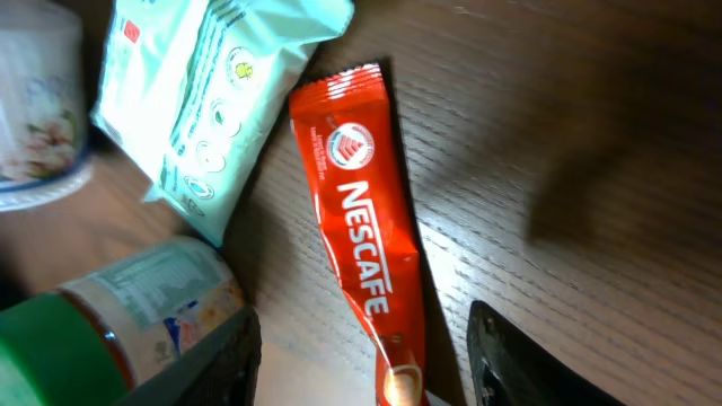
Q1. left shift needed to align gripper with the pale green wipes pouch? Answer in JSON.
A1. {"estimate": true}

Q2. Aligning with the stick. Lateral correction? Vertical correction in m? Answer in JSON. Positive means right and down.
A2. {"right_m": 0.001, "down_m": -0.011}

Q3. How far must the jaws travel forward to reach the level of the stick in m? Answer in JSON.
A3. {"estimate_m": 0.032}

